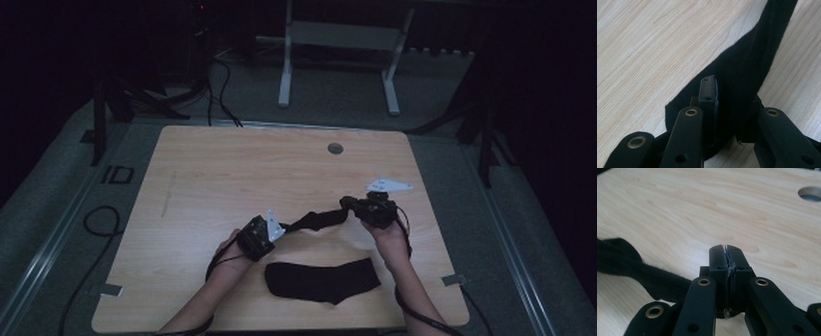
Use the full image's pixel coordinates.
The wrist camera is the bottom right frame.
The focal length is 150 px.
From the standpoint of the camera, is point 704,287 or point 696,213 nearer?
point 704,287

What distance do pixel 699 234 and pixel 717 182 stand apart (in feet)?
0.533

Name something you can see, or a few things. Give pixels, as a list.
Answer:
- sock (630, 262)

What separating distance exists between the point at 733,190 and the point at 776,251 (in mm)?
171

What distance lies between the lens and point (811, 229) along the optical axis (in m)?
0.223

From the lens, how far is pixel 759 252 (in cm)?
20.9

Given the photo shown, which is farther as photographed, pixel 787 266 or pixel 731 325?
pixel 787 266

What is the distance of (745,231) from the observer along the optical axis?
23.7 centimetres

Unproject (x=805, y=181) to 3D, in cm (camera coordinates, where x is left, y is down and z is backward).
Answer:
(-18.9, -13.8, -29.7)

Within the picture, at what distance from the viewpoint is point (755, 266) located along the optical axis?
7.77 inches

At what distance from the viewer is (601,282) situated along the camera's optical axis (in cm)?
21.4

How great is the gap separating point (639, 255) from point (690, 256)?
0.079m

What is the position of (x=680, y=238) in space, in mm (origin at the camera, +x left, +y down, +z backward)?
(46, -22, -247)

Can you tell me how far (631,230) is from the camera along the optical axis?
0.275 meters

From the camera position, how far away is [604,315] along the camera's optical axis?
0.183 m

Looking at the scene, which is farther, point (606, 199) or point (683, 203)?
point (606, 199)

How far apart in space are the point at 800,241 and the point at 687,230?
17.1 centimetres

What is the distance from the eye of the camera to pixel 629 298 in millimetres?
192
